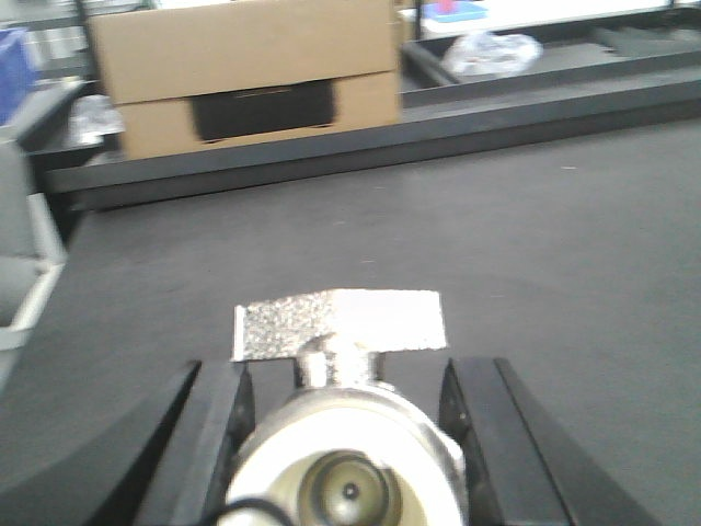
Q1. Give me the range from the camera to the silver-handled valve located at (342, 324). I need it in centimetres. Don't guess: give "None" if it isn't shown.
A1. 11.8

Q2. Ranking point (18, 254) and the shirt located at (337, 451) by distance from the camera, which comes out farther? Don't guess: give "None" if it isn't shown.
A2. None

